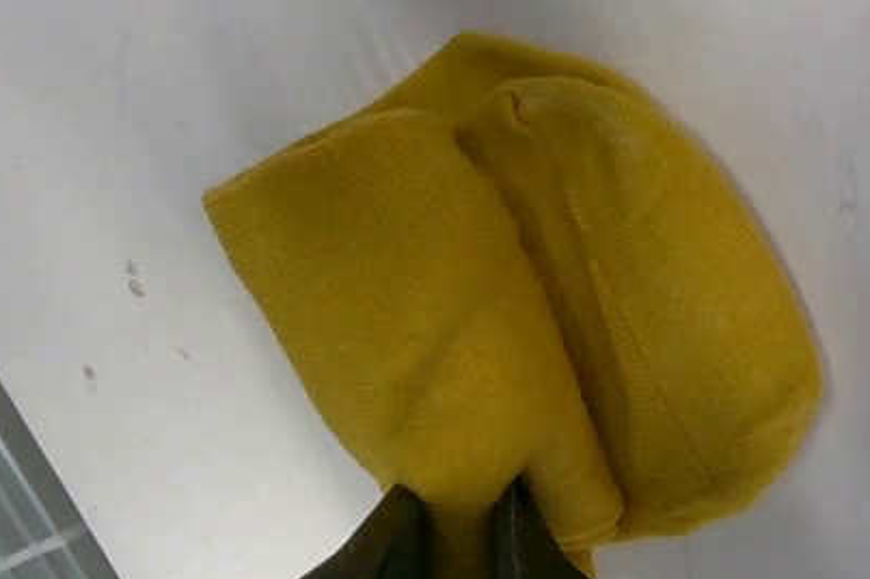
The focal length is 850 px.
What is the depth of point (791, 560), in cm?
14.8
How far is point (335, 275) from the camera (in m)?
0.123
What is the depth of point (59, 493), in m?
0.266
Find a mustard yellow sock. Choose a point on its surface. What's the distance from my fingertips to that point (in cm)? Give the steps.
Where the fingertips would meet: at (464, 499), depth ≈ 14.9 cm
Mustard yellow sock: at (508, 277), depth ≈ 12.6 cm
Ahead = object depth - fingertip depth = 12.6 - 14.9 = -2.3 cm
Right of the fingertips ≈ 0.7 cm
Down from the fingertips ≈ -3.6 cm
Straight-line distance = √(ahead² + right² + down²) = √((-2.3)² + 0.7² + (-3.6)²) = 4.3 cm
